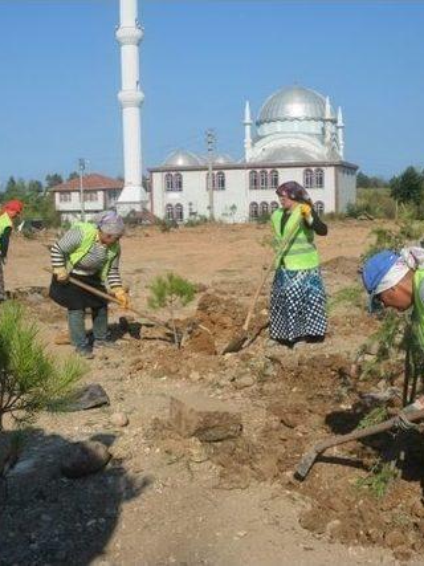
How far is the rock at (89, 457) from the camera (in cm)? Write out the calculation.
Edges: (60, 467), (111, 453)
Actual size ≈ 31.2 cm
Apparent size = √((111 − 60)² + (467 − 453)²) = 53 px
Focal length ≈ 700 px
Distance from the camera = focal length × actual size ÷ apparent size = 700 × 31.2 ÷ 53 = 412.1 cm
